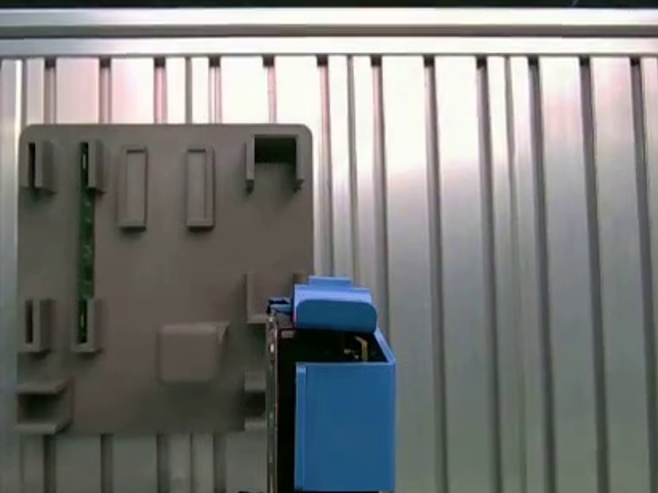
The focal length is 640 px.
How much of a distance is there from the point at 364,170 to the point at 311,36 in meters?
0.108

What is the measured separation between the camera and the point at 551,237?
478mm

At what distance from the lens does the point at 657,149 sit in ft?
1.612

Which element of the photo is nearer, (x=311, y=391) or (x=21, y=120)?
(x=311, y=391)

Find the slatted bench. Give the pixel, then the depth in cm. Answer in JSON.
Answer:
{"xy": [569, 343], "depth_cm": 47.5}

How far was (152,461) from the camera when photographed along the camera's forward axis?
0.434m

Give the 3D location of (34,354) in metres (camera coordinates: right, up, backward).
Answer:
(-0.203, -0.074, -0.420)

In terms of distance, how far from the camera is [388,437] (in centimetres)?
11.9

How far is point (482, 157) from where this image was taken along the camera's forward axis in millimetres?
476

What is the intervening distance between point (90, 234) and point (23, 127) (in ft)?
0.314

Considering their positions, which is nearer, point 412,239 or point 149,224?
point 149,224

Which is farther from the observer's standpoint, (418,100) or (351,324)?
(418,100)

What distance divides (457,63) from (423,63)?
0.080 feet

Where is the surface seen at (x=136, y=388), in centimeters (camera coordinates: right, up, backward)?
(-13.3, -9.8, -42.9)

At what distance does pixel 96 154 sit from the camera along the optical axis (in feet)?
1.364

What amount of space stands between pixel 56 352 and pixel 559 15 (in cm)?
44.1

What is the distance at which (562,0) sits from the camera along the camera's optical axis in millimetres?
1364

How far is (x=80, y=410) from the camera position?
1.387 ft

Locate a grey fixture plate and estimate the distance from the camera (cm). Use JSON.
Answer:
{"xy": [170, 277], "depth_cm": 43.4}
